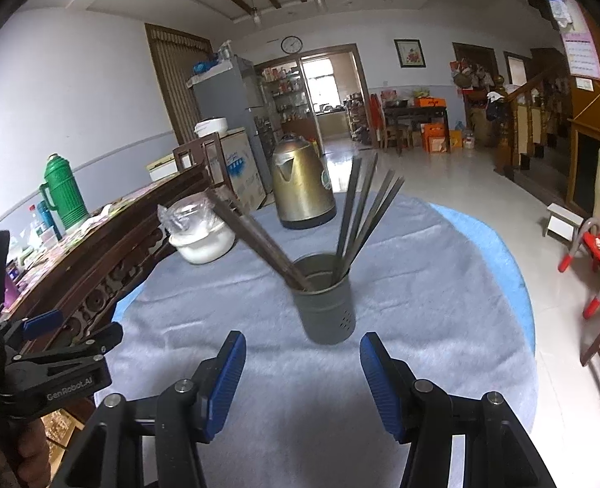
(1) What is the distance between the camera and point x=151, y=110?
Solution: 1.90 meters
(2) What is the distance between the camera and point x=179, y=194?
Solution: 0.86 meters
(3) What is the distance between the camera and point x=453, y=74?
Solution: 3.22 meters
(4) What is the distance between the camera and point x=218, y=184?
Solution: 1.66 meters
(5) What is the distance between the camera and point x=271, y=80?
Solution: 3.94 meters
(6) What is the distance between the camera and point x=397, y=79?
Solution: 3.56 meters
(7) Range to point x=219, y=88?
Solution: 2.49 meters
